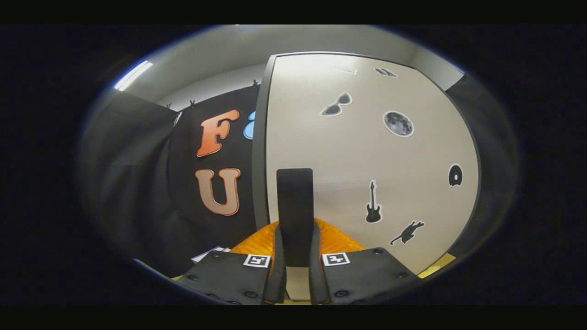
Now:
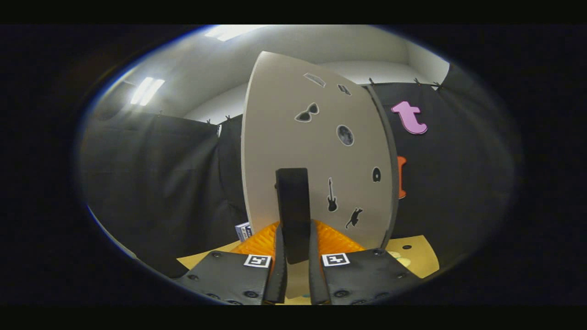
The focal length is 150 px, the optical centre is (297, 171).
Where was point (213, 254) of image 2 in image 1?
on the gripper
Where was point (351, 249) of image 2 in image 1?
on the gripper
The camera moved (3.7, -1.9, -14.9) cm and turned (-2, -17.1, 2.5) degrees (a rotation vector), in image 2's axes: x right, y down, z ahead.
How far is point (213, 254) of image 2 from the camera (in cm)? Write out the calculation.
In image 1: it moves with the camera, so can't triangulate
Depth by eye ≈ 6.2 cm
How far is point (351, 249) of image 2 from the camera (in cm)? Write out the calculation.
In image 1: it moves with the camera, so can't triangulate
Depth by eye ≈ 7.9 cm
